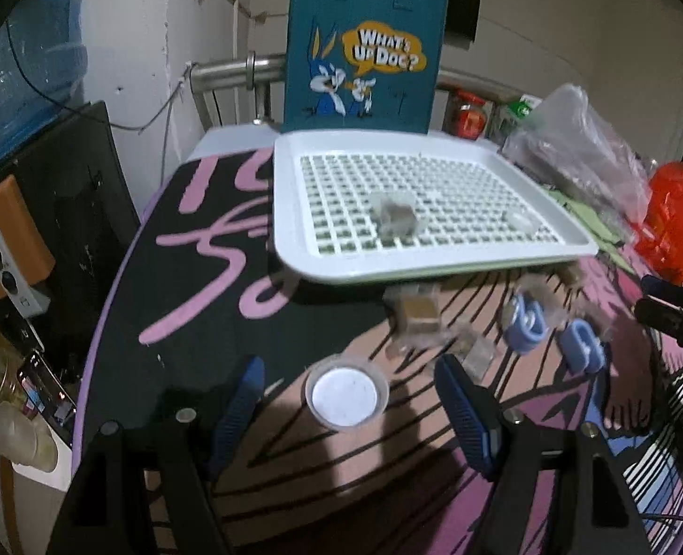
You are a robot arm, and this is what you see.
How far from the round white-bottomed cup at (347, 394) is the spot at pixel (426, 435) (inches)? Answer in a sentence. The distance of the spot at pixel (426, 435) from the round white-bottomed cup at (347, 394) is about 1.9 inches.
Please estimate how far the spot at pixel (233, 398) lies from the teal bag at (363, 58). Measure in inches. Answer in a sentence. The direct distance between the spot at pixel (233, 398) and the teal bag at (363, 58) works out to 19.3 inches.
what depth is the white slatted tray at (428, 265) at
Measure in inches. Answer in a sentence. The distance from the camera to the white slatted tray at (428, 265) is 6.4 inches.
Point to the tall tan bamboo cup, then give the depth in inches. I don't see any tall tan bamboo cup in this image.
